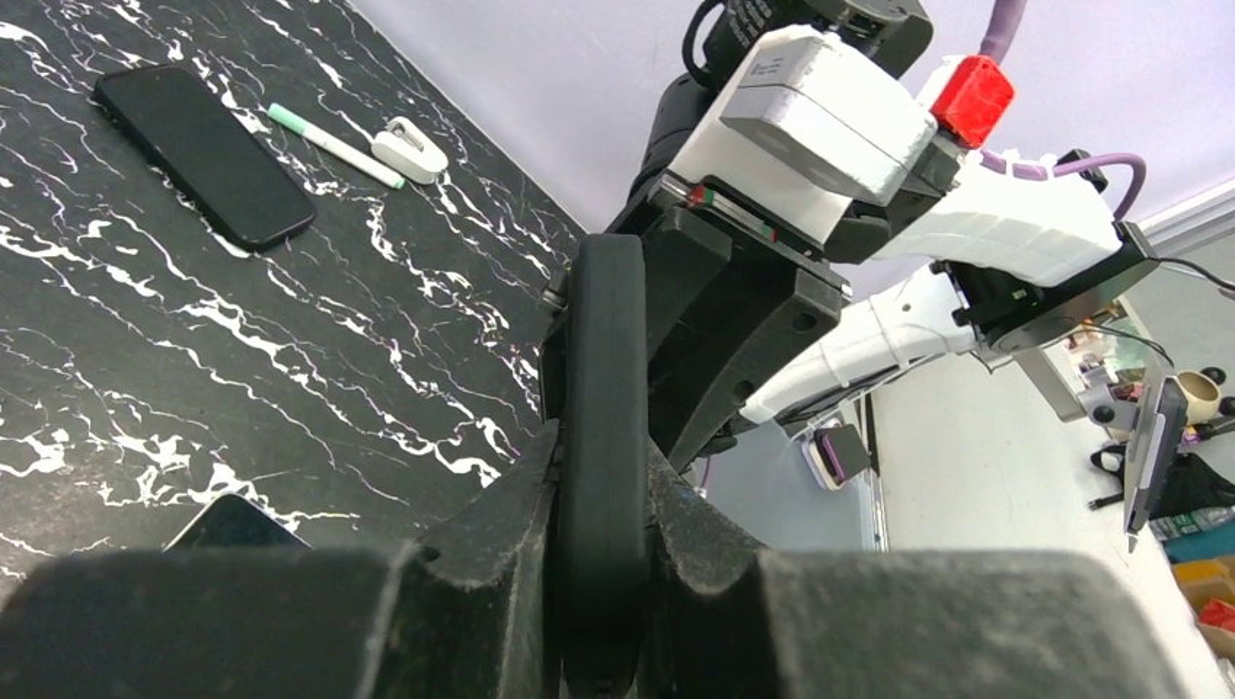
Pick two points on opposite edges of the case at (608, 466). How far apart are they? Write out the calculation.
Actual size ≈ 1.2 cm
Edges: (562, 466), (645, 466)
Size in the image = 645 − 562 = 83 px
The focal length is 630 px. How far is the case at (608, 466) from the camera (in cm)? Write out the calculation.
Depth = focal length × actual size ÷ size in the image = 630 × 1.2 ÷ 83 = 9.1 cm
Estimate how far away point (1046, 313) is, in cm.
42.5
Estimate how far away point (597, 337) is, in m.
0.10
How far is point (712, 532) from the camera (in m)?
0.08
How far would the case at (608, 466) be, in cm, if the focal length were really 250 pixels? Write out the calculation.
Depth = focal length × actual size ÷ size in the image = 250 × 1.2 ÷ 83 = 3.6 cm
